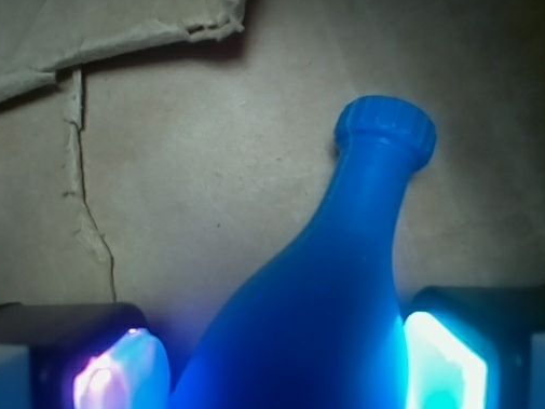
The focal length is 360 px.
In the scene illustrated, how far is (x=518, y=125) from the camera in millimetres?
65

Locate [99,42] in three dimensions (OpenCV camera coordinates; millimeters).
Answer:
(-36, -34, 72)

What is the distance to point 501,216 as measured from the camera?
6.4cm

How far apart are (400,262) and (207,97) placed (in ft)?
0.167

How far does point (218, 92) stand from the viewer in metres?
0.074

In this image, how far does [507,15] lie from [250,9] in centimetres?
5.2

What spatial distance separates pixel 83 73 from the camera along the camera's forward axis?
0.077 meters

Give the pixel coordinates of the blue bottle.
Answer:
(312, 313)

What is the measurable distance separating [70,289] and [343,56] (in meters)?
0.075

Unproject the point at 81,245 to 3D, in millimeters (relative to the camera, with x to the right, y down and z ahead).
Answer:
(-40, 9, 73)

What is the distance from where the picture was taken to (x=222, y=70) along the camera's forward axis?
0.074m

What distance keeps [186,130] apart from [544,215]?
70 mm

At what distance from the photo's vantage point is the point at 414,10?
7.0 cm

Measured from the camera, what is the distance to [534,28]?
66 mm

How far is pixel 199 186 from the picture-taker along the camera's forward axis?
72mm
